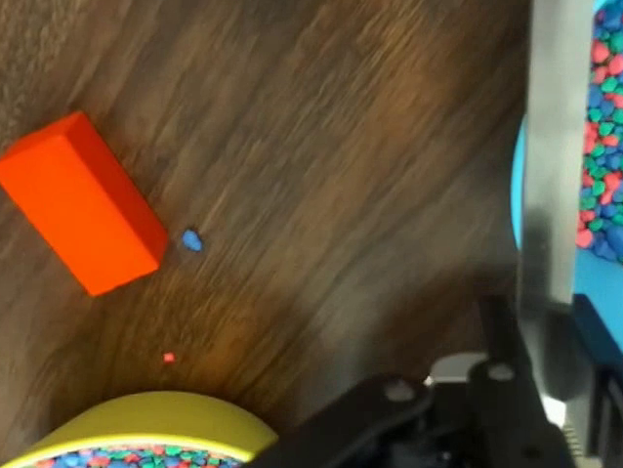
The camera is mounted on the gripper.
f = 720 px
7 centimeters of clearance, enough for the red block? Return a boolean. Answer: True
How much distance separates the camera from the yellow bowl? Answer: 27.3 centimeters
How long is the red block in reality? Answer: 6.2 centimeters
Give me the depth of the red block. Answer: 25.2 centimeters
